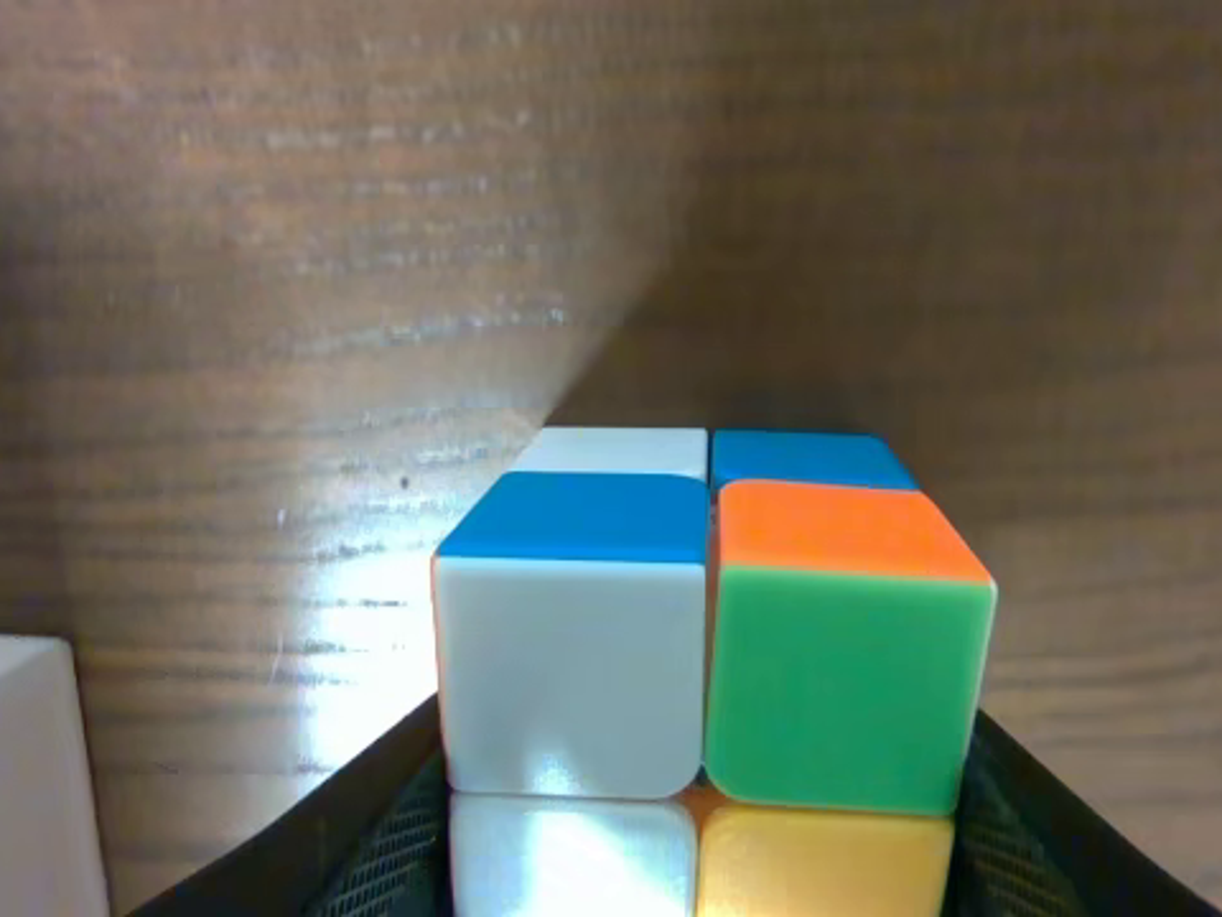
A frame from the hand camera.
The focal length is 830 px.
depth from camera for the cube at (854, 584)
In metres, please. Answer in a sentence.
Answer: In camera coordinates, the cube at (854, 584) has a depth of 0.072 metres.
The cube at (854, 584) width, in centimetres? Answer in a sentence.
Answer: Side to side, the width of the cube at (854, 584) is about 2.4 centimetres.
